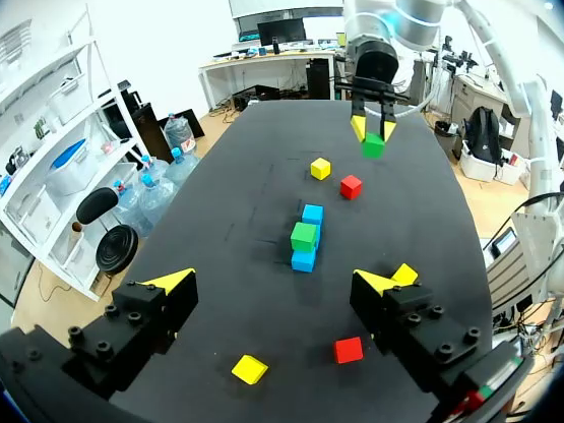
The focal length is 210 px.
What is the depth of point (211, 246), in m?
0.371
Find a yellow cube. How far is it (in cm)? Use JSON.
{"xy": [248, 368], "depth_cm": 19.3}
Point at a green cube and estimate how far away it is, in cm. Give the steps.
Pixel: (305, 233)
Endpoints: (301, 251), (306, 223)
Size in pixels = √((306 - 301)² + (251 - 223)²) = 28 px
Actual size ≈ 4.1 cm
Distance from the camera = focal length · actual size / size in pixels = 210 · 4.1 / 28 = 30.7 cm
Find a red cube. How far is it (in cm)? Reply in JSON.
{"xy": [348, 348], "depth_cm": 19.4}
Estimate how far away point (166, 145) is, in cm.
182.6
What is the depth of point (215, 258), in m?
0.351
